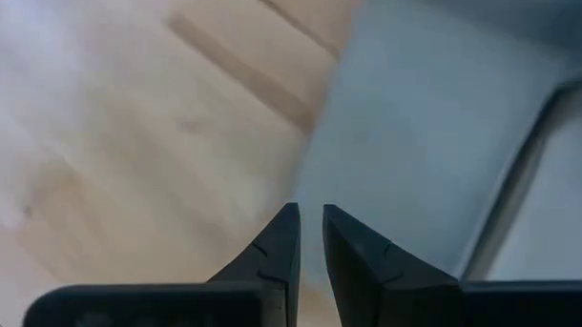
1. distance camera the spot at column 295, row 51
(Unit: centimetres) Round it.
16 centimetres.
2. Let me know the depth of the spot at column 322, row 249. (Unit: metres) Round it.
0.15 metres.
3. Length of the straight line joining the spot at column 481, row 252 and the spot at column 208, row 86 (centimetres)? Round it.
15 centimetres.
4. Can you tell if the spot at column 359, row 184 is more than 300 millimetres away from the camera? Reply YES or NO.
NO.
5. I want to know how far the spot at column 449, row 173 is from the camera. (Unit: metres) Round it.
0.15 metres.
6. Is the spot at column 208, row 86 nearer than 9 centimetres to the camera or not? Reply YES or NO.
NO.
